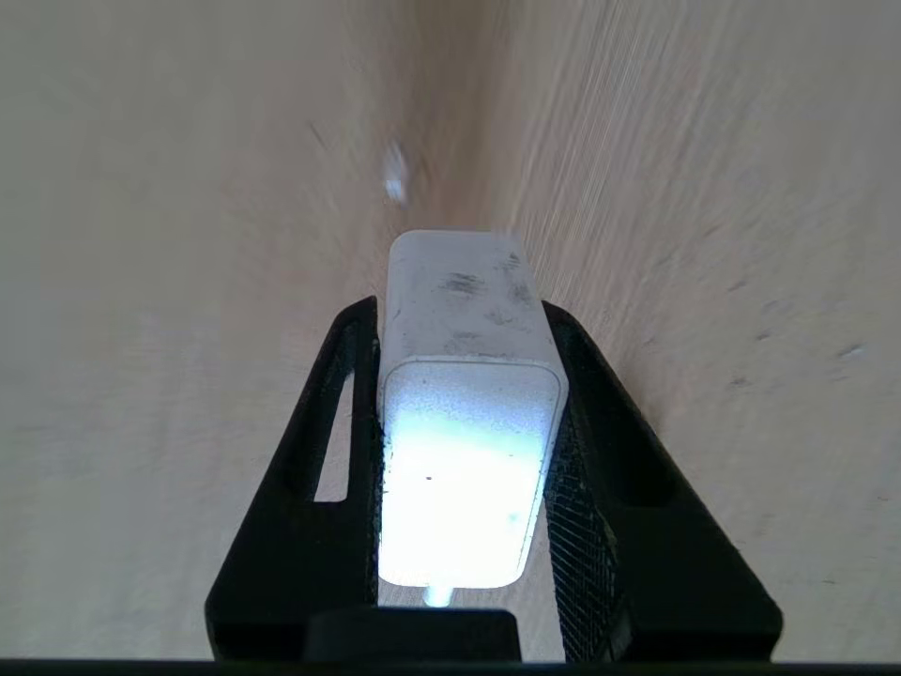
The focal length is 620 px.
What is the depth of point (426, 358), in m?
0.091
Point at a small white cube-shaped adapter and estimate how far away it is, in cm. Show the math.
Pixel: (473, 378)
Edge pixels: (381, 412), (561, 412)
Apparent size = 561 − 381 = 180 px
Real size ≈ 2.8 cm
Depth = focal length × real size ÷ apparent size = 620 × 2.8 ÷ 180 = 9.6 cm
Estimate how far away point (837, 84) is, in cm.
15.8
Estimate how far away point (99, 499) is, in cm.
17.6
